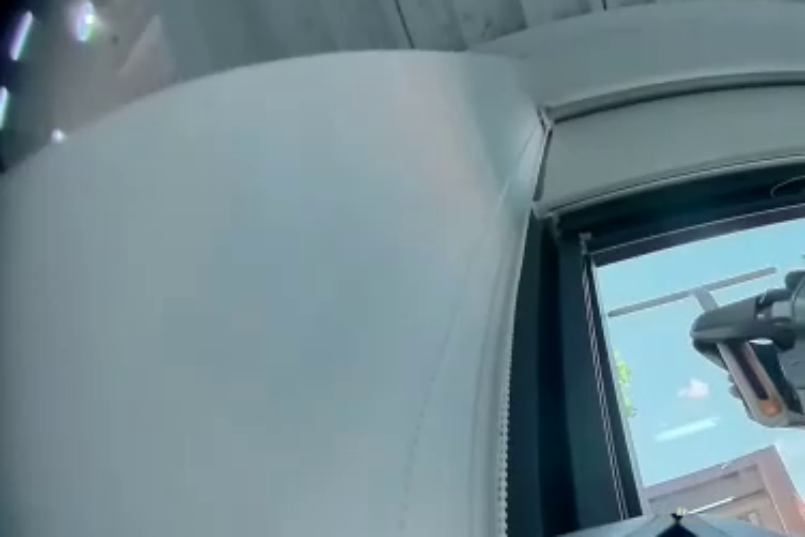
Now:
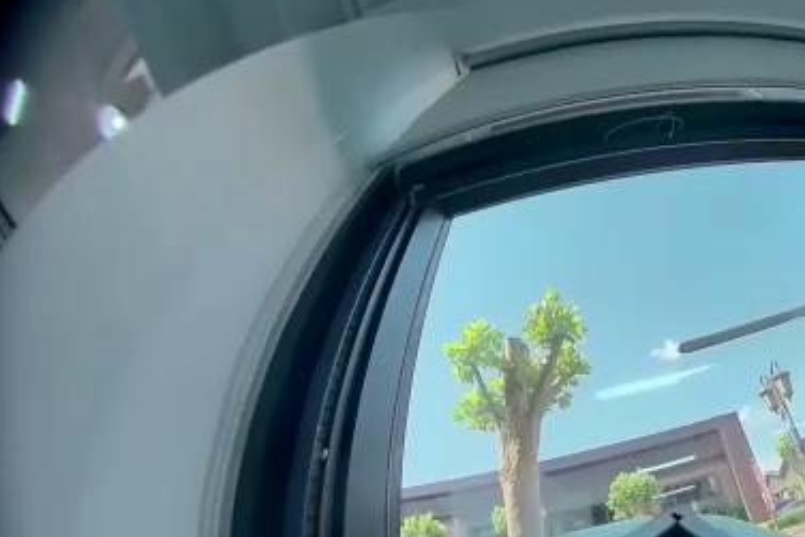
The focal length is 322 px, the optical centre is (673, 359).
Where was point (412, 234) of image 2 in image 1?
[590, 281]
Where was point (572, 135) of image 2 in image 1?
[739, 188]
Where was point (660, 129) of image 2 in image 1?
out of view
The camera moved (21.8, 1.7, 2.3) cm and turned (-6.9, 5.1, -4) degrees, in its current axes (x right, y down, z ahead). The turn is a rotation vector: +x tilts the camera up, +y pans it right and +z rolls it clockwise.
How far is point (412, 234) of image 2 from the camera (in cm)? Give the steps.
Same point in image 1: (590, 281)
Lens distortion: too large to triangulate
Depth: about 34.2 cm
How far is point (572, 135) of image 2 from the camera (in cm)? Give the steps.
Same point in image 1: (739, 188)
Lens distortion: too large to triangulate
Depth: about 38.8 cm
